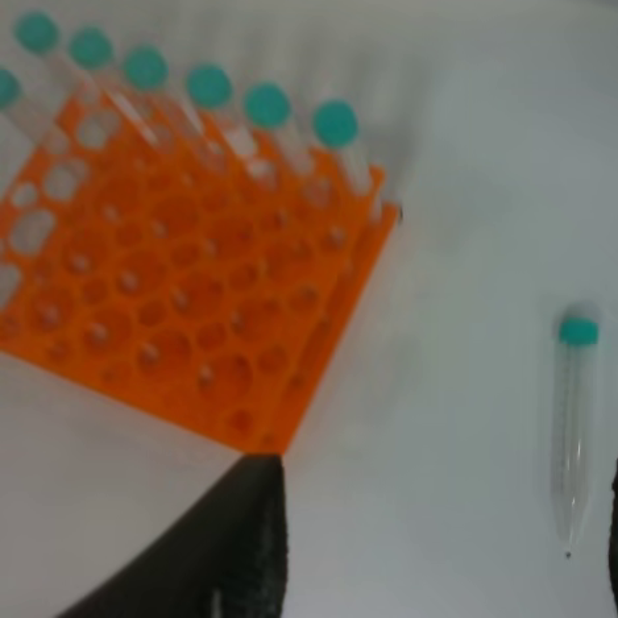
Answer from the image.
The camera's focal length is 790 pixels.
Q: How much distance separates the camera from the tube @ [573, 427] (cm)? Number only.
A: 41.0
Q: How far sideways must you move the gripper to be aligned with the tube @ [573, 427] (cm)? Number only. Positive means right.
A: 7.6
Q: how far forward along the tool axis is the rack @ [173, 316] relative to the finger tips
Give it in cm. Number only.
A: 27.7
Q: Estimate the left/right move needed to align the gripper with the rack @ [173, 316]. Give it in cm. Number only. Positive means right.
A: -12.9
